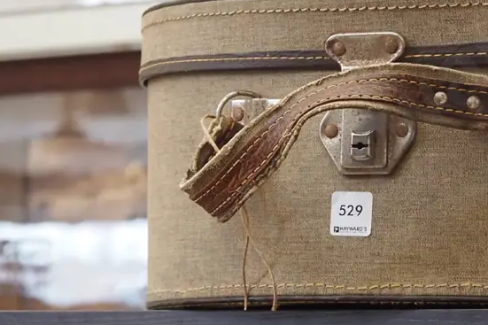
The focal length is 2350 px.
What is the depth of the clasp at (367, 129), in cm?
144.4
